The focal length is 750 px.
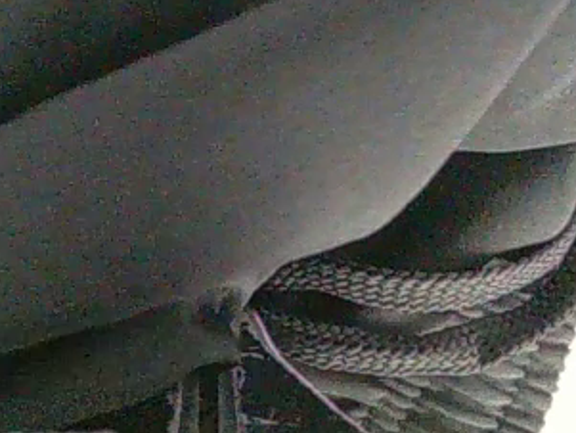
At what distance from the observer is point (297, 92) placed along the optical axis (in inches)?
3.75

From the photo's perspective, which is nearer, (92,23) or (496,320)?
(92,23)

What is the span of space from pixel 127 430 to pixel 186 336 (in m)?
0.021

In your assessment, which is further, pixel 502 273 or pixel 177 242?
pixel 502 273

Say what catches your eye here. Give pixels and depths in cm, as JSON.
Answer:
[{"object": "cloth", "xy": [81, 135], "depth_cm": 8.9}]

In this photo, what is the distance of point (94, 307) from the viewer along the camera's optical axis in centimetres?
9.4

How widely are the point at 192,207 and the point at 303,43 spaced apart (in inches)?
0.99

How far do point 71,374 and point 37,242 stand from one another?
0.061ft

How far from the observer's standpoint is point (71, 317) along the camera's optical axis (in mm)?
93

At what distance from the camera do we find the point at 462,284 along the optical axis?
0.143 meters

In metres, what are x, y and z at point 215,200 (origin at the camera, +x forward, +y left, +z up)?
(0.095, 0.009, 0.002)

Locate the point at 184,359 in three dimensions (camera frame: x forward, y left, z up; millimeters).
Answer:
(101, 14, -19)

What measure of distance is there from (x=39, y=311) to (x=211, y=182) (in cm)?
2.7

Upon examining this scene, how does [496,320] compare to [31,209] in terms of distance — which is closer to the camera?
[31,209]

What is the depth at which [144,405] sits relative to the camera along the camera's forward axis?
0.088 metres

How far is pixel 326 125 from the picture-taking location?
0.098 metres

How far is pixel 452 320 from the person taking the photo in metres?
0.149

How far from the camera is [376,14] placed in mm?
98
